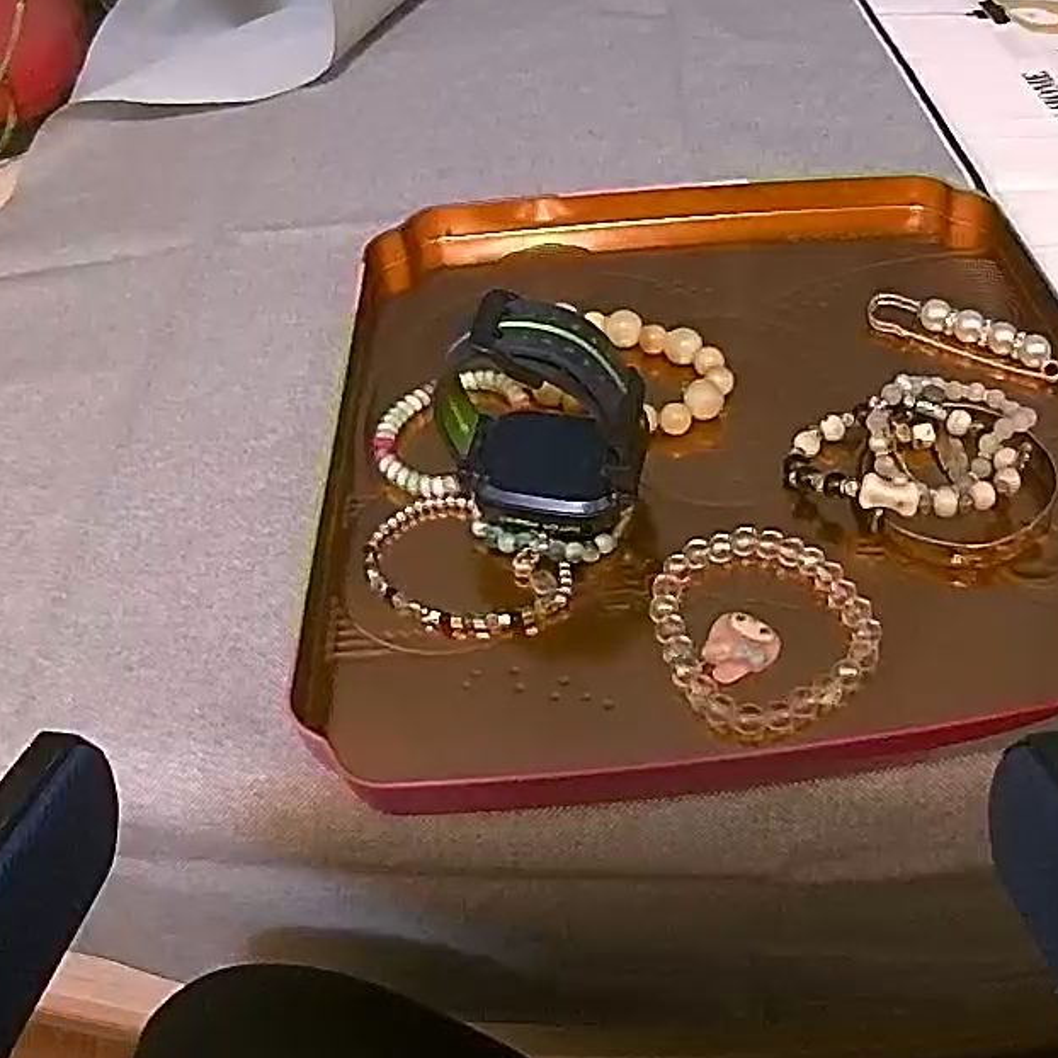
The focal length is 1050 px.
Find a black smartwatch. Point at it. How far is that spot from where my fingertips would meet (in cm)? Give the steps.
Where the fingertips would meet: at (546, 706), depth ≈ 13.1 cm
Black smartwatch: at (551, 472), depth ≈ 29.0 cm
Forward = object depth − fingertip depth = 29.0 − 13.1 = 15.9 cm
Right of the fingertips ≈ 0.1 cm
Down from the fingertips ≈ -2.4 cm
Distance = √(forward² + right² + down²) = √(15.9² + 0.1² + (-2.4)²) = 16.1 cm
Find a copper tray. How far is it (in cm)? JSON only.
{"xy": [429, 725], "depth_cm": 26.5}
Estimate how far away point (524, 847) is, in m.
0.247
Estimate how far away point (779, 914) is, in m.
0.262
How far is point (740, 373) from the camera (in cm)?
35.2
